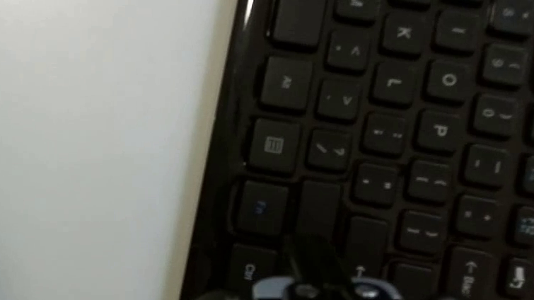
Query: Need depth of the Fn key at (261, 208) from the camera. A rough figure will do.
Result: It's roughly 0.19 metres from the lens.
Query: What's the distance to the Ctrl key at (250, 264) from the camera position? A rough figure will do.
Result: Roughly 0.19 metres.
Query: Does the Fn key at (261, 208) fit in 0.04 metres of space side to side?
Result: Yes.
